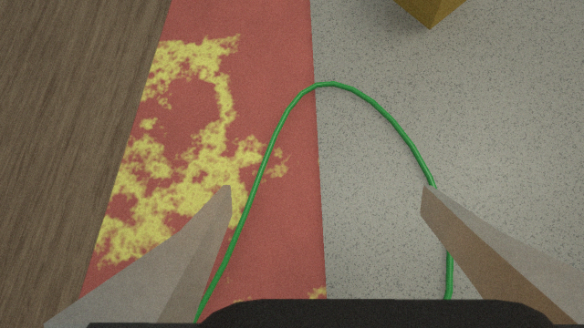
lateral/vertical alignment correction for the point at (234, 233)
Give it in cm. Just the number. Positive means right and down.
(-5.3, +5.1)
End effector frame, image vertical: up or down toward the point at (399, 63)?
up
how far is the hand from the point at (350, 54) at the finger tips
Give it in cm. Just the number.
15.1
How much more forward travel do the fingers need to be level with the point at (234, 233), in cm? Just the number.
6.1
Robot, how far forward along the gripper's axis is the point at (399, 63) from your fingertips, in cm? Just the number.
12.6
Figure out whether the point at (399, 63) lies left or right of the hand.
right
